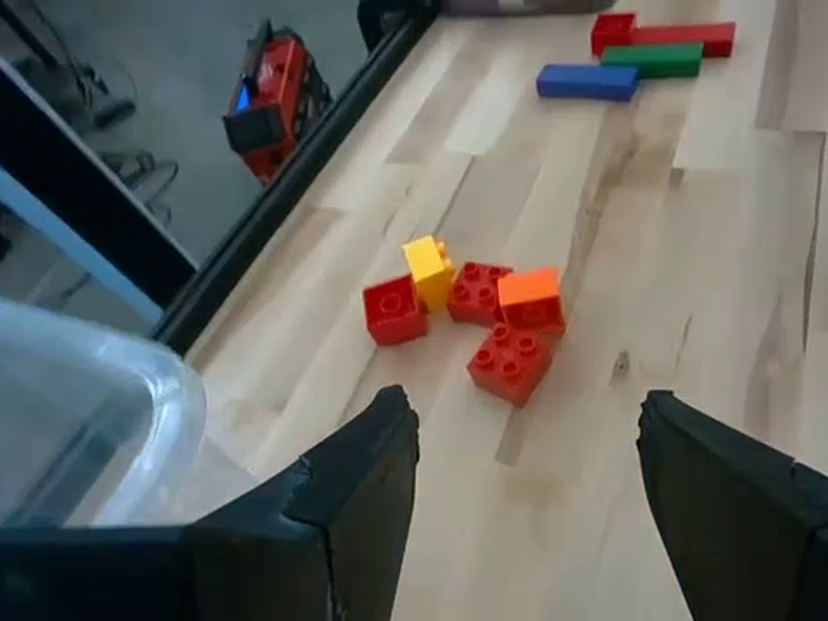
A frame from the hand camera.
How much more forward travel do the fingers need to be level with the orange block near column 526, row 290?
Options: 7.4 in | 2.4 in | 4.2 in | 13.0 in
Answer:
7.4 in
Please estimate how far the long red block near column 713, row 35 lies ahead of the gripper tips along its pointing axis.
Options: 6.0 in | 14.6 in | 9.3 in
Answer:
14.6 in
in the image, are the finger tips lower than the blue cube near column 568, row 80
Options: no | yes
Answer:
yes
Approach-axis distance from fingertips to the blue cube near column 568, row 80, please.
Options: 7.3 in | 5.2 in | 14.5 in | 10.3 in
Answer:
14.5 in
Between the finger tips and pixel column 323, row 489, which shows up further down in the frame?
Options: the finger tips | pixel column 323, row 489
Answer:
pixel column 323, row 489
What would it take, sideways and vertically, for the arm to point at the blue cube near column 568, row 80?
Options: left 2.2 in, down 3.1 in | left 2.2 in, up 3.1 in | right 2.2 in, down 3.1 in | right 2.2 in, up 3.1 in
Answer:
right 2.2 in, up 3.1 in
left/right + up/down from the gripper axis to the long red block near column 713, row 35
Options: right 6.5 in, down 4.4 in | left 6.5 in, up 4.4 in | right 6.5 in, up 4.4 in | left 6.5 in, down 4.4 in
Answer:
right 6.5 in, up 4.4 in
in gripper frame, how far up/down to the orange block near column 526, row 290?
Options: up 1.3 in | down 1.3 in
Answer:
down 1.3 in
